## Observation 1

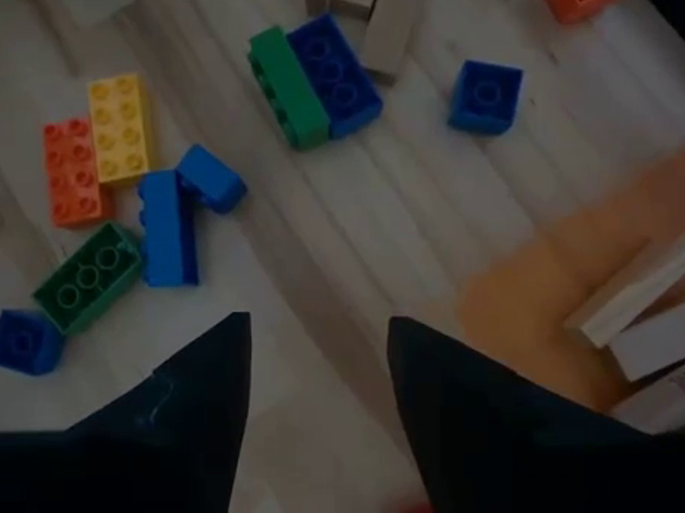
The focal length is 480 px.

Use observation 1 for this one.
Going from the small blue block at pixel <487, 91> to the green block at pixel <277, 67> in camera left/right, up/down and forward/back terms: 116 millimetres left, 13 millimetres up and 2 millimetres forward.
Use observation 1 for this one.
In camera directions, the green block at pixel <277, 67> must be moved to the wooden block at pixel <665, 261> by 195 millimetres right, 107 millimetres down and 28 millimetres back.
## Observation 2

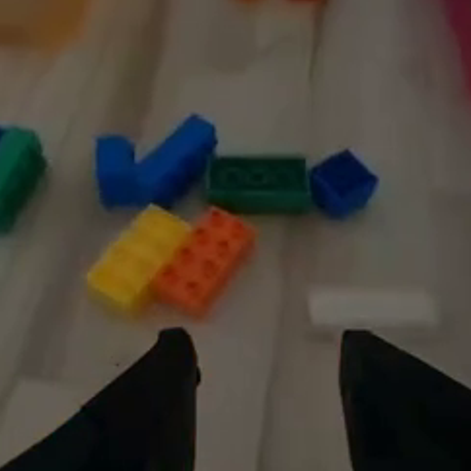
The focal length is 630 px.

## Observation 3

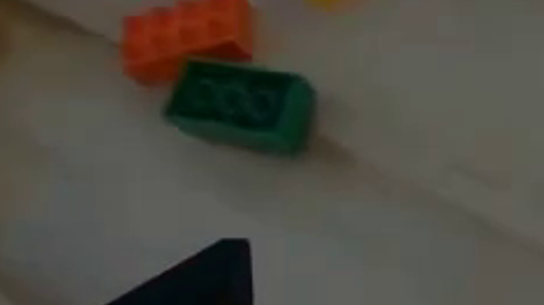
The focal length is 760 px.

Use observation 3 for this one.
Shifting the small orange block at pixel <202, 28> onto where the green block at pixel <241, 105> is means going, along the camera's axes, 24 millimetres right, 38 millimetres down and 29 millimetres back.
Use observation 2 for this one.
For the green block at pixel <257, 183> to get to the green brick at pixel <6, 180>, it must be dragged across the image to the left.
